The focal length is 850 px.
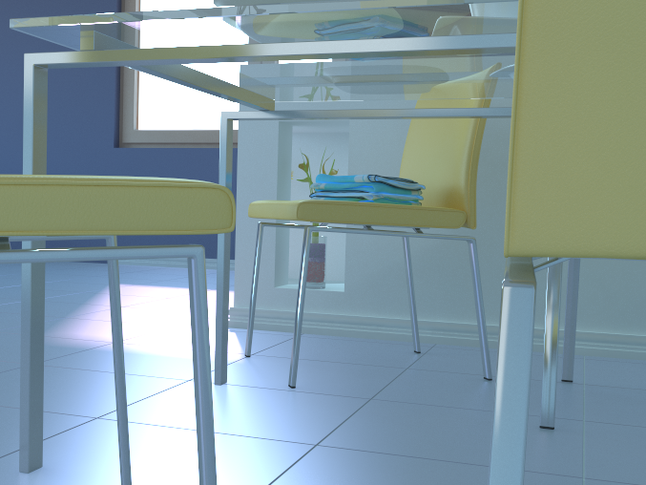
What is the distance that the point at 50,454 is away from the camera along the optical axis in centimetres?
119

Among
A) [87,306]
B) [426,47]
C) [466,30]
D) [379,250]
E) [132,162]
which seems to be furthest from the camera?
[132,162]

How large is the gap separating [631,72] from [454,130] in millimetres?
1373

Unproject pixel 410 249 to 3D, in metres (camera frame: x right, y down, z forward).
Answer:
(0.25, 0.02, 2.39)

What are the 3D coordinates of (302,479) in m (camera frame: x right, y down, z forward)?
(-0.03, 0.32, 1.13)

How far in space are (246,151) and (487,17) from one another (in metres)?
1.63

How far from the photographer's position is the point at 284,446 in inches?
50.6

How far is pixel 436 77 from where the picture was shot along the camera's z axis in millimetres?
1372

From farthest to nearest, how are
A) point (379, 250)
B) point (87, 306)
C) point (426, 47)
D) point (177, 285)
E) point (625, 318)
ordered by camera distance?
1. point (177, 285)
2. point (87, 306)
3. point (379, 250)
4. point (625, 318)
5. point (426, 47)

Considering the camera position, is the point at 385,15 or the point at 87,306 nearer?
the point at 385,15

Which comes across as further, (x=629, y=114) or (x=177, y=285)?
(x=177, y=285)

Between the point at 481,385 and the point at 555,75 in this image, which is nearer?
the point at 555,75

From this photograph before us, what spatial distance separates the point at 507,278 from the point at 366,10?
0.43m

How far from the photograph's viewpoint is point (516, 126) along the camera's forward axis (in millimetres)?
608

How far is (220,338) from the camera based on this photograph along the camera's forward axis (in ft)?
5.59

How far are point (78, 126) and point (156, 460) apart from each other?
435cm

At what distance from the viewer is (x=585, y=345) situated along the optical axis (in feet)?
7.38

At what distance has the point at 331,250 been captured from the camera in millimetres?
2830

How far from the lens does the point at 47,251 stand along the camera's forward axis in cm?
63

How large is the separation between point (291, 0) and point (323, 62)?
0.88 feet

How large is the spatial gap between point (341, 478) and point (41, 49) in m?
4.76

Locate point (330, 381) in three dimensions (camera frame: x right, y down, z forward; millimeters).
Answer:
(16, 294, 1792)

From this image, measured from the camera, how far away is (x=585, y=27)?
58cm
